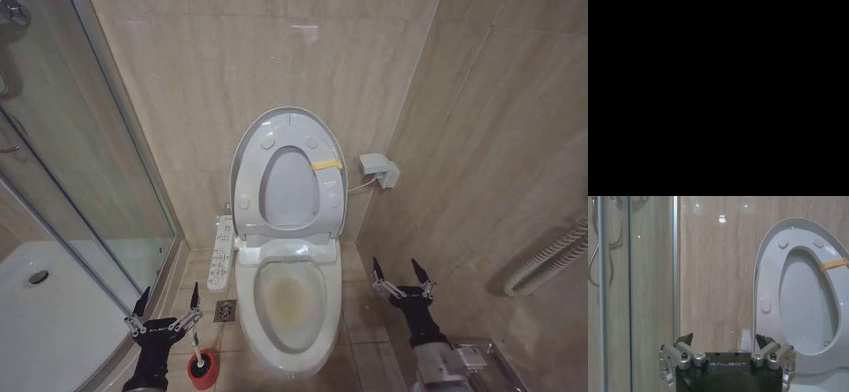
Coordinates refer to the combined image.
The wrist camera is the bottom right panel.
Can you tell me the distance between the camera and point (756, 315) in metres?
0.439

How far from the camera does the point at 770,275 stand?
484 millimetres

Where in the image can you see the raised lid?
[778,231]
